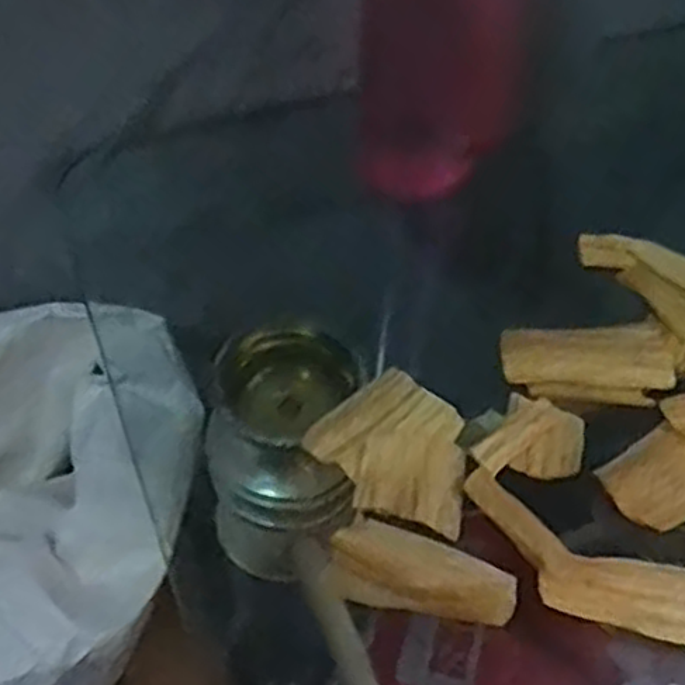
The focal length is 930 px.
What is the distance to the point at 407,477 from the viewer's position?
1.271 feet

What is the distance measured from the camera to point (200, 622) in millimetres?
648

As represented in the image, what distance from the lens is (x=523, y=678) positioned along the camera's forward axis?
572 mm

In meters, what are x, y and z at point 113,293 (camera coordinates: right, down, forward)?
(-0.145, -0.031, 0.600)

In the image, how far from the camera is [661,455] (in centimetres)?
40.1

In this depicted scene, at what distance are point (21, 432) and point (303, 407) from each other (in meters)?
0.228

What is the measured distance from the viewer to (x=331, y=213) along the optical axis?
25.47 inches

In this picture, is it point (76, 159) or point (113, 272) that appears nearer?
point (76, 159)

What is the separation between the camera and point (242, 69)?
1.734 feet

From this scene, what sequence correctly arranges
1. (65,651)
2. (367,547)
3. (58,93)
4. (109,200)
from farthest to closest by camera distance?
(109,200)
(58,93)
(65,651)
(367,547)

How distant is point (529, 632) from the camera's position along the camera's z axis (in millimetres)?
574

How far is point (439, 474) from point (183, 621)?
32.4 cm

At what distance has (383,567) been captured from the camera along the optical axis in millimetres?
358

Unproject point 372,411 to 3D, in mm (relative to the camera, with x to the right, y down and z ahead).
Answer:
(13, 31, 414)

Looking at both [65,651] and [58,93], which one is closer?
[65,651]

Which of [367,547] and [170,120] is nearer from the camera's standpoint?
[367,547]

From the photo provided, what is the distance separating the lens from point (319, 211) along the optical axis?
64.1cm

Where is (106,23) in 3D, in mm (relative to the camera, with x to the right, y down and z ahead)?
(-120, -163, 483)

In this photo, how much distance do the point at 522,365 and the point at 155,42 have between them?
257mm

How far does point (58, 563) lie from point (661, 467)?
30.3 centimetres

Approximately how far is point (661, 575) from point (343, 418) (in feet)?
0.480

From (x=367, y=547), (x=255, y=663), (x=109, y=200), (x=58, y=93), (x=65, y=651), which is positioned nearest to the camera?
(x=367, y=547)

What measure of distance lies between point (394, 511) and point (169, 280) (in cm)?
29.6
